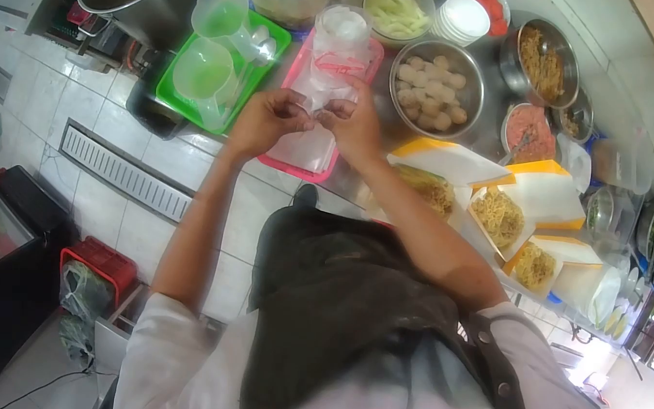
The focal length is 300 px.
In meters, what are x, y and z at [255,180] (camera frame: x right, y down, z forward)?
(-0.357, -0.121, 1.455)

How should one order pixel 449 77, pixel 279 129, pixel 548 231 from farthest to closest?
pixel 548 231 > pixel 449 77 > pixel 279 129

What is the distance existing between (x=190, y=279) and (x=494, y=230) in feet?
2.06

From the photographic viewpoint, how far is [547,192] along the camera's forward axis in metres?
0.51

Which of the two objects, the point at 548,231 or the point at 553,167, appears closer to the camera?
the point at 553,167

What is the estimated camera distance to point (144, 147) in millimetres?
1402

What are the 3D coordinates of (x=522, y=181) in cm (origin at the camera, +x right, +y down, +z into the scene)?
(43.0, -5.9, 55.9)

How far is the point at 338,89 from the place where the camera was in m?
0.49

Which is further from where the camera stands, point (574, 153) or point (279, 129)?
point (574, 153)

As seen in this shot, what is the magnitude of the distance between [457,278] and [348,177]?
321 millimetres

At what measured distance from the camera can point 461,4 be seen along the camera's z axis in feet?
1.35

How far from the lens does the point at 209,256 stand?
0.40m

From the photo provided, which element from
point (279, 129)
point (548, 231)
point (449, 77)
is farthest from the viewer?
point (548, 231)

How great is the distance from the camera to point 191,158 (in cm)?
134.5

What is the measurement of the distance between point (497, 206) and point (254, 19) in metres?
0.66

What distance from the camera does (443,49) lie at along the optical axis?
520mm

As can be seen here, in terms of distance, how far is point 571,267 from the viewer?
62.4cm

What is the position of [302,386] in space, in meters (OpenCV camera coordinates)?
(-0.021, 0.124, 0.177)

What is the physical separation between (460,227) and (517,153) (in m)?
0.23

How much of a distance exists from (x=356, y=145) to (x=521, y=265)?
1.920 ft

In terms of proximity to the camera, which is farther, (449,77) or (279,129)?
(449,77)

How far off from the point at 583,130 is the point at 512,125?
30.8 centimetres

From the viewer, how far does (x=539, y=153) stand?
53.8 centimetres
